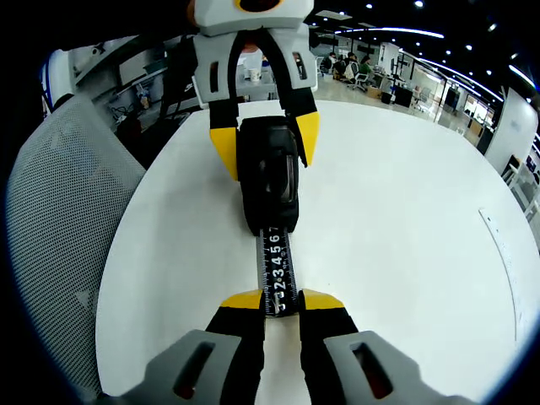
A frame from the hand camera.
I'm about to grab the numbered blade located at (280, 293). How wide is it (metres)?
About 0.023m across.
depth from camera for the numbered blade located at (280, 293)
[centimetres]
Roughly 11.5cm from the viewpoint.
